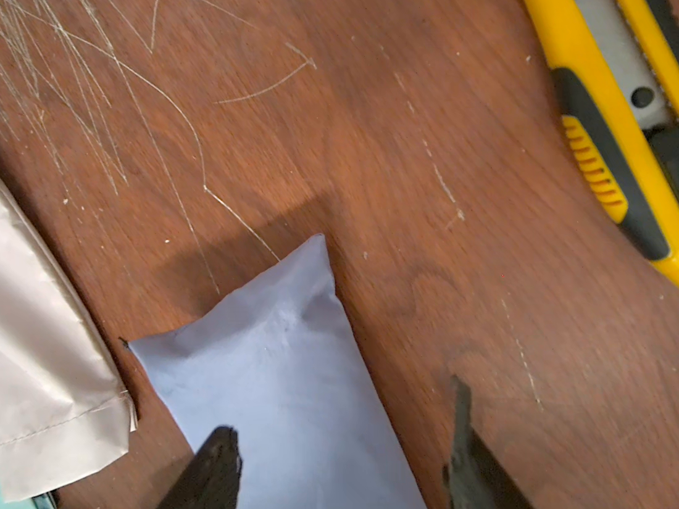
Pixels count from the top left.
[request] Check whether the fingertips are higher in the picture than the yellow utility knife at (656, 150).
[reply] no
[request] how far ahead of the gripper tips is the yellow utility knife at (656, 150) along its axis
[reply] 50 millimeters
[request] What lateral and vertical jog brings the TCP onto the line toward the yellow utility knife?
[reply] right 85 millimeters; up 51 millimeters
